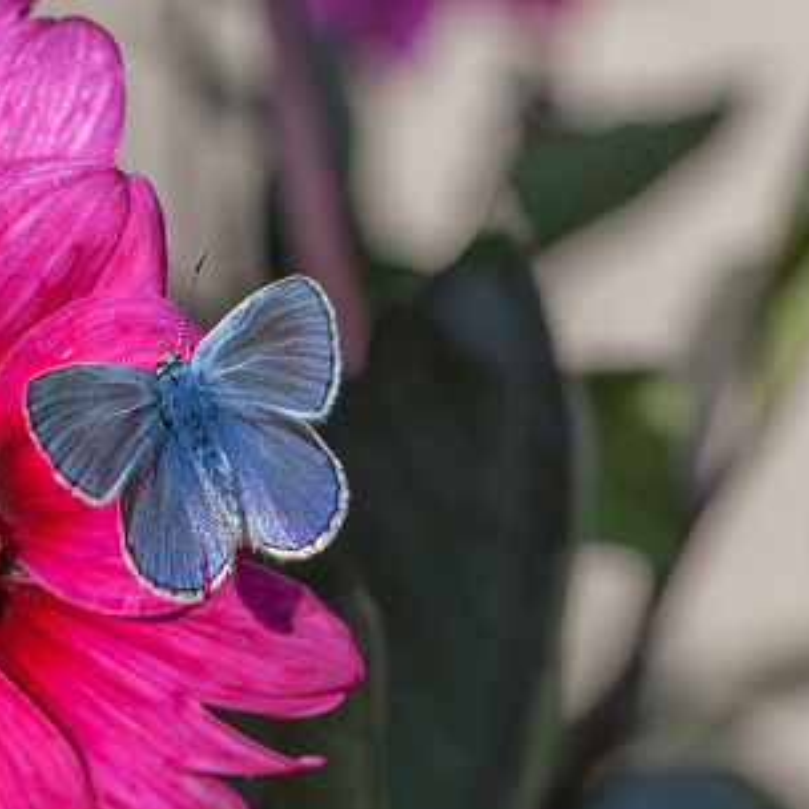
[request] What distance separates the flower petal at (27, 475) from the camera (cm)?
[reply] 18.6
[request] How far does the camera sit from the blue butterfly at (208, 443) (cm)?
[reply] 17.3
